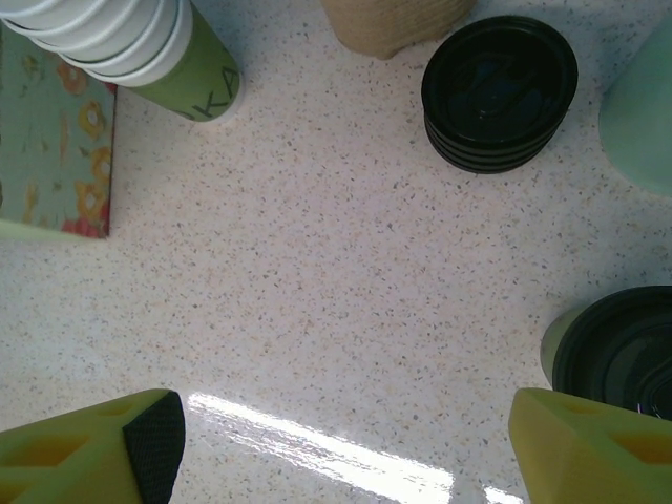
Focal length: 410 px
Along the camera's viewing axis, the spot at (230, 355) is 0.345 m out.
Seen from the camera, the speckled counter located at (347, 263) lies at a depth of 0.325 m.
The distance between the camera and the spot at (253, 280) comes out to 0.345 m.
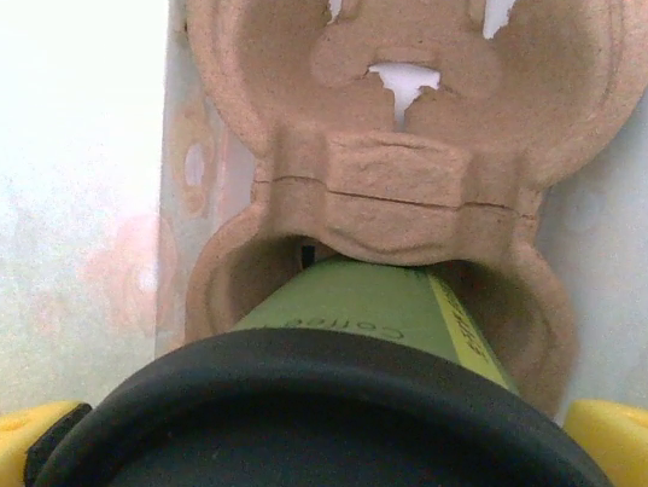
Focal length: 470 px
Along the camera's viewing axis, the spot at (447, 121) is 0.146 m out.
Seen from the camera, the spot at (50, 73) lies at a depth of 0.165 m.
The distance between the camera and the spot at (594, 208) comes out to 0.155 m.
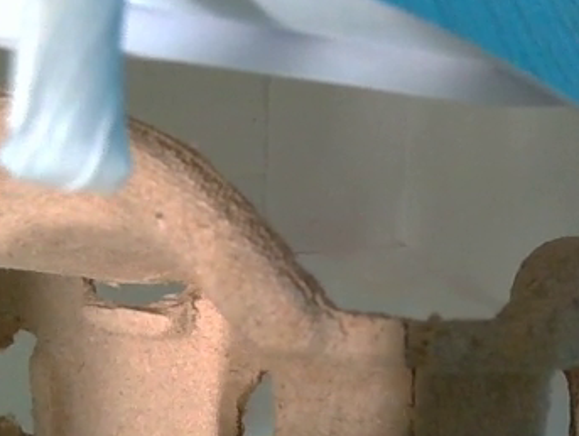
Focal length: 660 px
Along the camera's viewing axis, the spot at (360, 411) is 0.061 m out.
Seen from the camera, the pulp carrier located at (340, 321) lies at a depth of 0.059 m.
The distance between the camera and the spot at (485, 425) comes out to 0.059 m.
